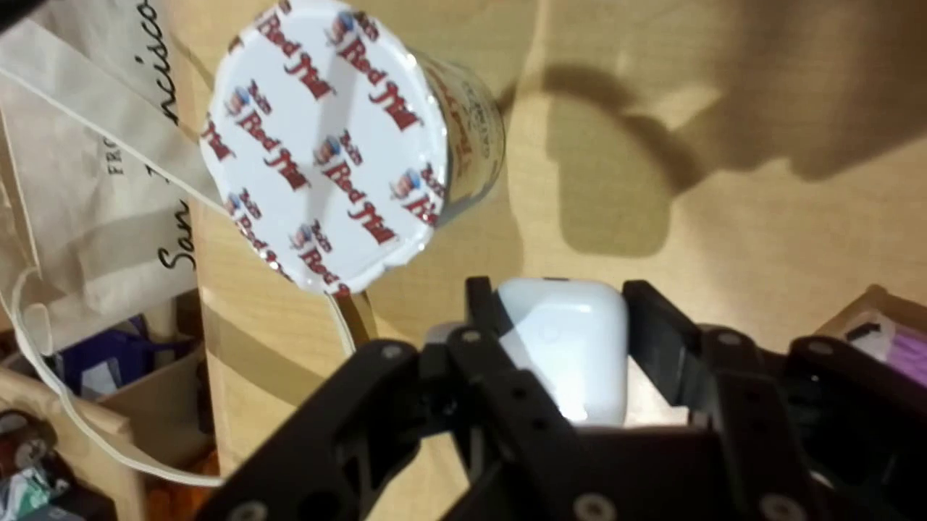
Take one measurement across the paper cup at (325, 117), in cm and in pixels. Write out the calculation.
Real size: about 9.0 cm
Edges: (247, 28), (430, 237)
Size in pixels = sqrt((430 - 247)^2 + (237 - 28)^2) = 278 px
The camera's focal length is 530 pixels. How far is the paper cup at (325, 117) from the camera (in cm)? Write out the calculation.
Distance from the camera = focal length * real size / size in pixels = 530 * 9.0 / 278 = 17.2 cm
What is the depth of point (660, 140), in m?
0.209
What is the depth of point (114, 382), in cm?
128.7
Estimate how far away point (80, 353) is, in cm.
132.1
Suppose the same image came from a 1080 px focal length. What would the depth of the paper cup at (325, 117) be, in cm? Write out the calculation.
Distance from the camera = focal length * real size / size in pixels = 1080 * 9.0 / 278 = 35.0 cm
